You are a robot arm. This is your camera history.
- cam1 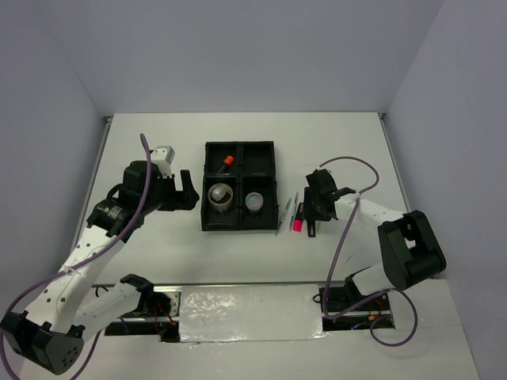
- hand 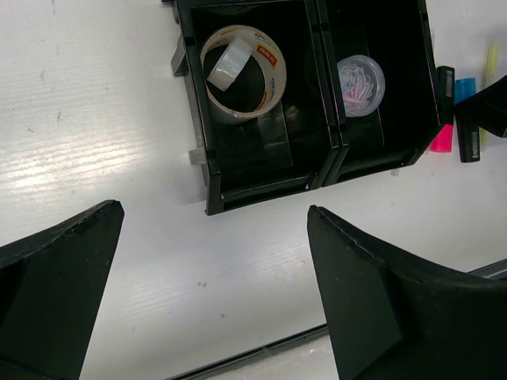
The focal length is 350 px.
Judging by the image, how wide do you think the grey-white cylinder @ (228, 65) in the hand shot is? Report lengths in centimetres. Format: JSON {"value_cm": 2.2}
